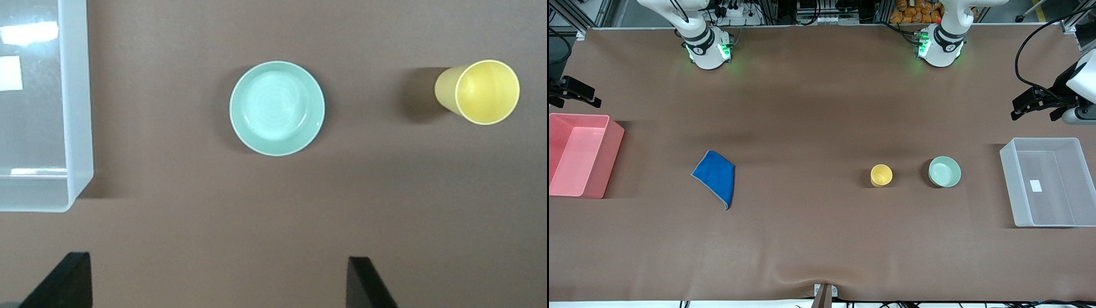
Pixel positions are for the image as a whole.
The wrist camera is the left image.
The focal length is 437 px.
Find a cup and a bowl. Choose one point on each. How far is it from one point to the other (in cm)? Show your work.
Cup: pixel (484, 91), depth ≈ 54.7 cm
Bowl: pixel (277, 107), depth ≈ 59.2 cm
Gap in the image plane ≈ 25.9 cm
Depth gap = 59.2 - 54.7 = 4.5 cm
Total distance = √(gap in the image plane² + depth gap²) = √(25.9² + 4.5²) = 26.3 cm
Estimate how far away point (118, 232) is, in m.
0.614
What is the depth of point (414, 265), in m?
0.621
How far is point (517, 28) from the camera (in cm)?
58.0
